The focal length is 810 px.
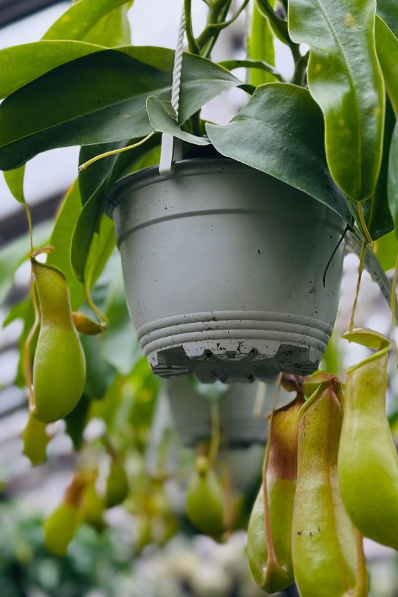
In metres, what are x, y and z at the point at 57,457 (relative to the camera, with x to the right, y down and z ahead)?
(-0.85, 0.95, 4.97)

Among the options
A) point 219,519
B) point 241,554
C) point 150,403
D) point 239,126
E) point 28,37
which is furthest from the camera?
point 241,554

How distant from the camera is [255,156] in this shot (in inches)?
20.9

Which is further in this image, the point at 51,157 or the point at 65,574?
the point at 65,574

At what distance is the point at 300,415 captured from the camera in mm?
496

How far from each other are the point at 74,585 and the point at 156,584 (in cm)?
126

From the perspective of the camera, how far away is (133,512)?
2089 millimetres

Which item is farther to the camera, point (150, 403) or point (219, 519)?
point (150, 403)

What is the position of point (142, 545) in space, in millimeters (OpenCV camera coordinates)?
(-113, 491, 1650)

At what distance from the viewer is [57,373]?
57 cm

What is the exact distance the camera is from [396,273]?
48 centimetres

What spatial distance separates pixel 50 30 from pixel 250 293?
1.07 feet

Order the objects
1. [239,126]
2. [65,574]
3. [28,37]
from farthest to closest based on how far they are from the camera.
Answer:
[65,574] → [28,37] → [239,126]

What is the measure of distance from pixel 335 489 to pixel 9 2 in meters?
1.65

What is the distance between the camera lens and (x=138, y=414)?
1545 mm

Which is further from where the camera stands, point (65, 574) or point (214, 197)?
point (65, 574)

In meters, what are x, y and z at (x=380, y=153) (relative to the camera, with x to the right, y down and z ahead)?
(0.10, -0.08, 0.46)

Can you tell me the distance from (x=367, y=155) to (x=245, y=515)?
1545 mm

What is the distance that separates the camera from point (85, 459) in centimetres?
160

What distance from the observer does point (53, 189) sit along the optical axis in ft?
8.03

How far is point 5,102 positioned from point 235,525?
1236mm

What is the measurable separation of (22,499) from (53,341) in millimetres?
5028

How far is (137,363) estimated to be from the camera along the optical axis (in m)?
1.22
